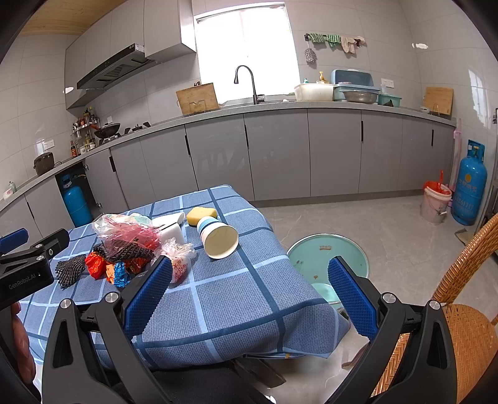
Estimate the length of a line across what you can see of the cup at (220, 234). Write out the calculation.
Real size ≈ 6.7 cm
Endpoints: (201, 241), (235, 229)
Size in pixels = √((235 - 201)² + (241 - 229)²) = 36 px
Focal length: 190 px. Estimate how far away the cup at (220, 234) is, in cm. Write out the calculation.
Depth = focal length × real size / size in pixels = 190 × 6.7 / 36 = 35.4 cm
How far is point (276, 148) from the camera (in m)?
1.251
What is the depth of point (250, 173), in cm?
135.5
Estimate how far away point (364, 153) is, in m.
1.187
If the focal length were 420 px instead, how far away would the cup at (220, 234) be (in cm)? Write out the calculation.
Depth = focal length × real size / size in pixels = 420 × 6.7 / 36 = 78.2 cm
